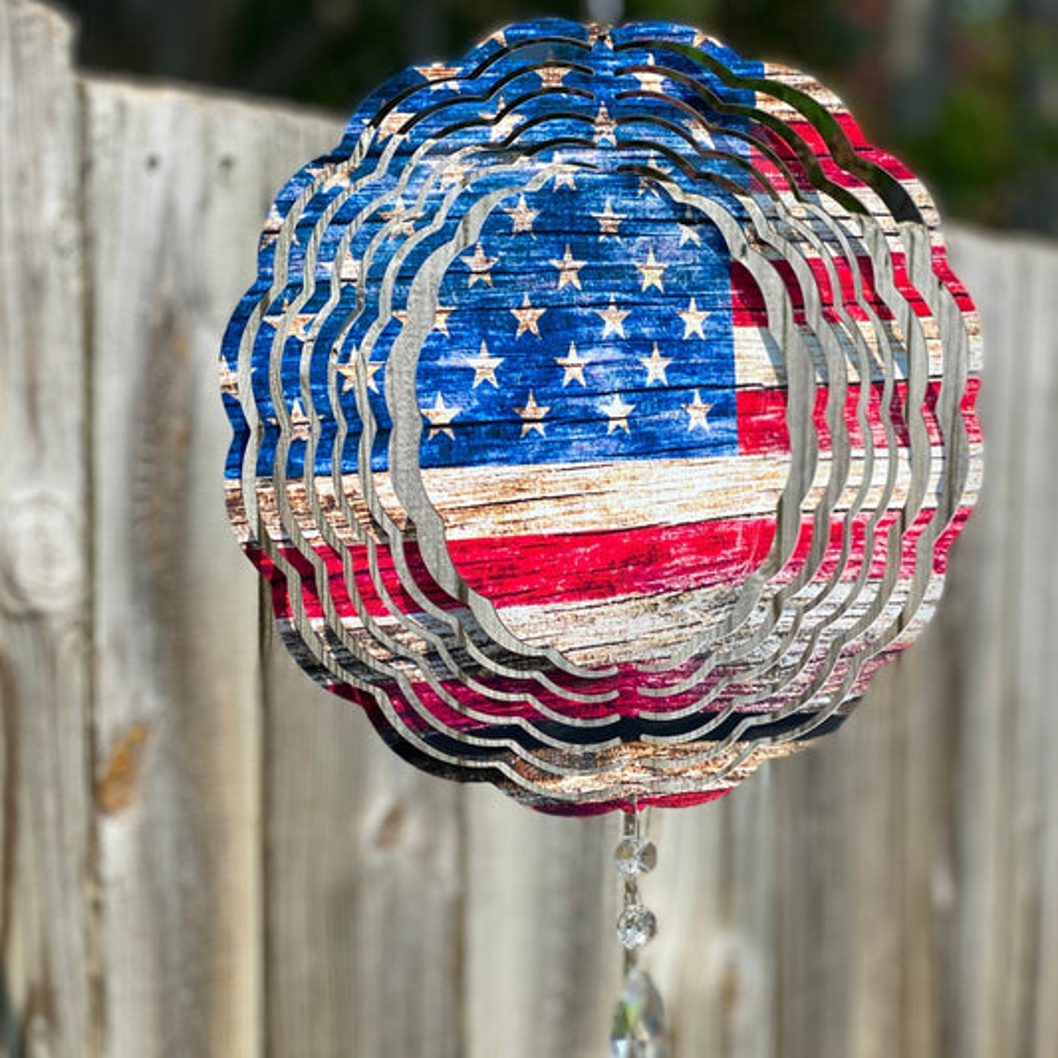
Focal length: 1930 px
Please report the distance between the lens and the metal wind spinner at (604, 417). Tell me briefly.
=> About 58.0 cm from the camera.
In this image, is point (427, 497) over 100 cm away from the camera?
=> Nope.
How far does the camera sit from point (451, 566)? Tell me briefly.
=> 57.6 cm, roughly.
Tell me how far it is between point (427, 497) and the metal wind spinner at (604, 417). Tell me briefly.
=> roughly 5.9 cm
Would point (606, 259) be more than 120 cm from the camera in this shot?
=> Nope.
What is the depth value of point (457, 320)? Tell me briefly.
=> About 56.9 cm.
